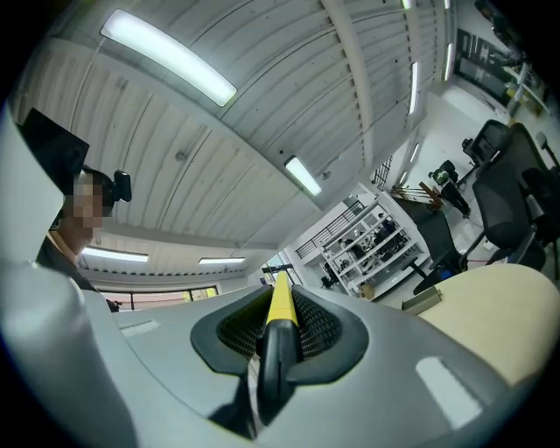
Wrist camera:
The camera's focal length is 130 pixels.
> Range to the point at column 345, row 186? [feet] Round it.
It's roughly 12ft from the lens.
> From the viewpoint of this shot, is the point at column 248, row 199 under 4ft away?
No
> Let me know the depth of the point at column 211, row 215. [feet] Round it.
The camera is 7ft from the point at column 211, row 215.
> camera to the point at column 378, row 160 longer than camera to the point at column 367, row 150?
Yes
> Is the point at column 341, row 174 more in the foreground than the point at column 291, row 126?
No
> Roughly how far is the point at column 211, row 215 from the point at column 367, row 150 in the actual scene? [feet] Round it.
Straight line: 12ft.
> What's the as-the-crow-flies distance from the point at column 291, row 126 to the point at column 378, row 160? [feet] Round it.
Estimated: 10ft.
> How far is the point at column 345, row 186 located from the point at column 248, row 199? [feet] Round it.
It comes to 9ft.
